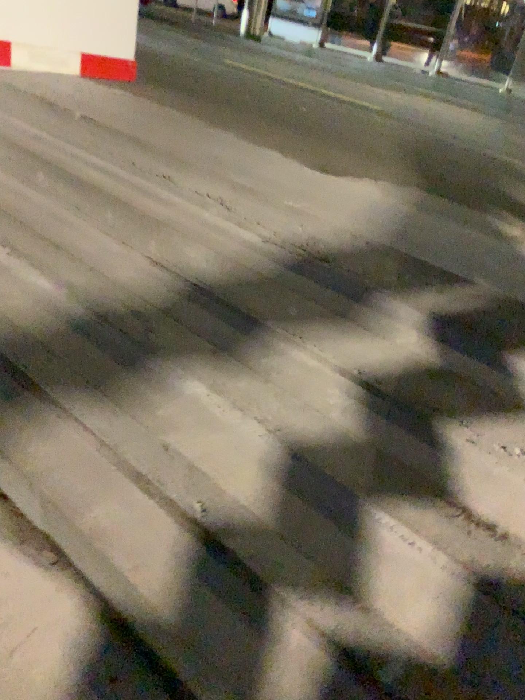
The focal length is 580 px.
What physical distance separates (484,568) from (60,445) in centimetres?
124

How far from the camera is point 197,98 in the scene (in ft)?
14.9

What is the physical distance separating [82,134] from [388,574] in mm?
2498

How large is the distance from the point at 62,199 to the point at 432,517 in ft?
6.67

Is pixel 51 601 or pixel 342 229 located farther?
pixel 342 229

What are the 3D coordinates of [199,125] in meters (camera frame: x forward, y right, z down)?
(3.28, -0.35, -1.24)

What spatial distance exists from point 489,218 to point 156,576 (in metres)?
2.24

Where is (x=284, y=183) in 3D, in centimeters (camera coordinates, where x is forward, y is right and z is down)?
(252, 10, -70)

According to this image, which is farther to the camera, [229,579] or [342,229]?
[342,229]

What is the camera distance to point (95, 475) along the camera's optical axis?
168cm

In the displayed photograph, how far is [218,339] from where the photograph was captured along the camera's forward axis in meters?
1.87

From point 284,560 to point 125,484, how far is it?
20.8 inches

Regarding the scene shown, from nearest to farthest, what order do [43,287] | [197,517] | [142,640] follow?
[142,640]
[197,517]
[43,287]

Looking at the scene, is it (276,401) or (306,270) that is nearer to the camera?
(276,401)

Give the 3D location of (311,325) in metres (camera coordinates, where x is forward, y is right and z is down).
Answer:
(1.88, 0.16, -0.06)

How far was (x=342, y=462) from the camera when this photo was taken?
163 cm

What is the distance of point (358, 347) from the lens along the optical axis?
177 cm

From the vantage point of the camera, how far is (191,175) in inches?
97.0

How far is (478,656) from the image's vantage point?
1240 mm

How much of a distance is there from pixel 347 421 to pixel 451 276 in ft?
2.10

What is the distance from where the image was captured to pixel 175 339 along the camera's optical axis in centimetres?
193

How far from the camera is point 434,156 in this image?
4.61 metres

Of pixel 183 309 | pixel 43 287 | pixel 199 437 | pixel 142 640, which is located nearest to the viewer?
pixel 142 640
